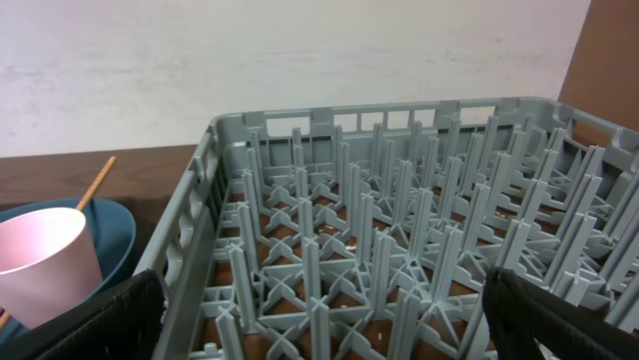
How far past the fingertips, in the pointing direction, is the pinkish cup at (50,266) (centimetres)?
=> Projected onto the approach axis, the distance from the fingertips to the pinkish cup at (50,266) comes to 10.6 centimetres.
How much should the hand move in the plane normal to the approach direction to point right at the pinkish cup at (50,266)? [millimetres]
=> The in-plane displacement from the gripper axis to the pinkish cup at (50,266) amounts to 188 millimetres left and 78 millimetres down.
